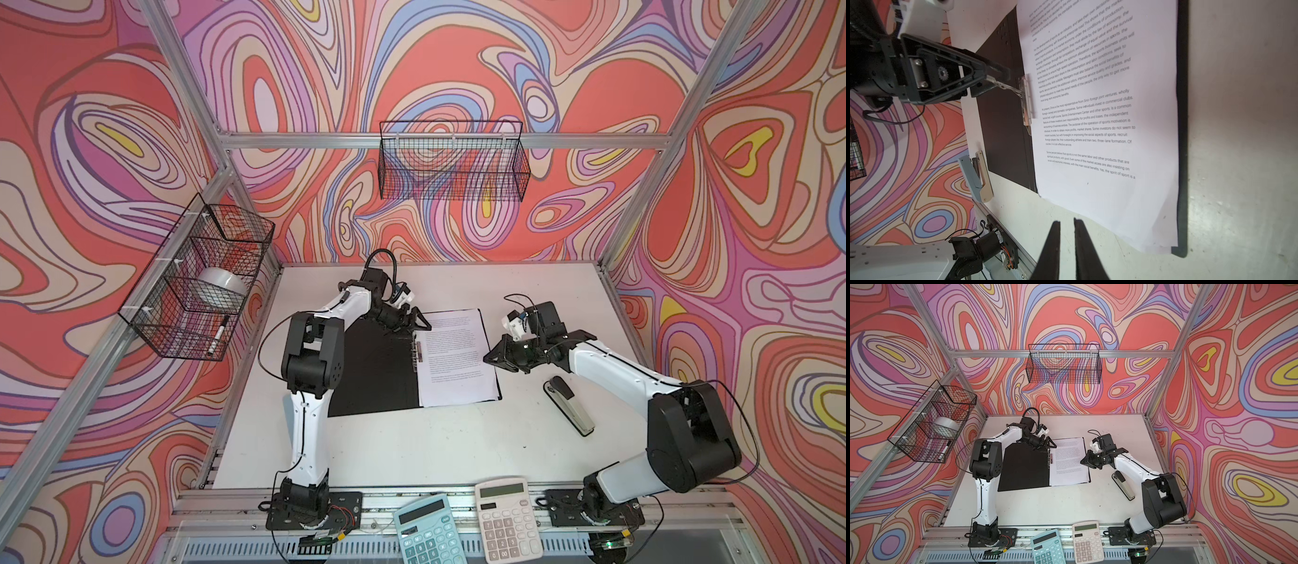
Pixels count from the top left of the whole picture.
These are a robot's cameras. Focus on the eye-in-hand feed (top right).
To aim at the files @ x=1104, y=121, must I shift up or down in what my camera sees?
Up
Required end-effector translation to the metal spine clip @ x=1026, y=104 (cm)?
Left 6.4 cm, up 1.6 cm, forward 20.7 cm
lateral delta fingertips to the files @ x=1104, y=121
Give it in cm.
Right 4.6 cm
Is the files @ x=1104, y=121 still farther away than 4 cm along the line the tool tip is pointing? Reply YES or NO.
YES
